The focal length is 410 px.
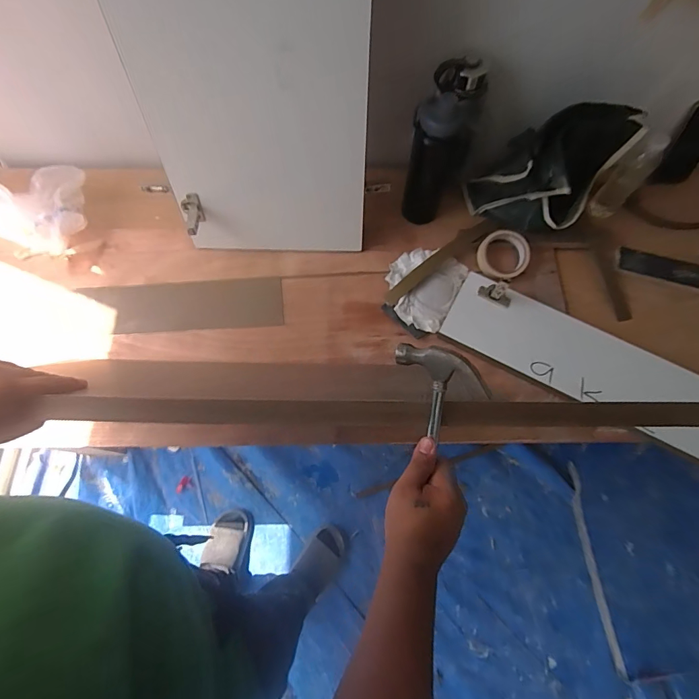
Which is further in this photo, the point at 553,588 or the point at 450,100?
the point at 553,588

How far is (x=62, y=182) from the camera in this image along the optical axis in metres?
0.81

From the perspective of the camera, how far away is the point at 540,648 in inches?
44.64

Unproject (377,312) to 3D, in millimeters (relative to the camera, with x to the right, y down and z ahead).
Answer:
(54, -71, 791)

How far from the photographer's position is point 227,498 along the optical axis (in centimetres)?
124.6

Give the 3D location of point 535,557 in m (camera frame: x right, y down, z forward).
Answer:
(0.548, 0.613, 1.205)

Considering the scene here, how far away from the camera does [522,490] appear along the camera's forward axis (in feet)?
4.13

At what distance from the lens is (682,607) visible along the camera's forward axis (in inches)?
46.69

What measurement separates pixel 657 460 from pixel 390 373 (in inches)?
41.80

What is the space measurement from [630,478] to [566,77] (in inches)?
45.08

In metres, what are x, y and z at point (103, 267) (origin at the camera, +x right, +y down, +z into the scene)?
(-0.499, -0.166, 0.828)

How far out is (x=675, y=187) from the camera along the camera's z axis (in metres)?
0.92

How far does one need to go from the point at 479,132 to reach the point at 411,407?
69.9 centimetres

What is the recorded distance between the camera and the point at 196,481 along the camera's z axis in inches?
49.60

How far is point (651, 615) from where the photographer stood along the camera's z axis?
3.869 ft

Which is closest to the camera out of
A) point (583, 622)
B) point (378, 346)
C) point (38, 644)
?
point (38, 644)

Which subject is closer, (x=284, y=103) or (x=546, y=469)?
(x=284, y=103)

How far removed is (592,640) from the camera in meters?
1.12

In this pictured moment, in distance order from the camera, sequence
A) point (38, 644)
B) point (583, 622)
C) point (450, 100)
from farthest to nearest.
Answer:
point (583, 622), point (450, 100), point (38, 644)

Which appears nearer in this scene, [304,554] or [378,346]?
[378,346]

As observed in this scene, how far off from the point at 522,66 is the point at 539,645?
142.2 cm

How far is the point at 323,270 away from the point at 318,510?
2.502ft

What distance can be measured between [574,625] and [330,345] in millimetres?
1097
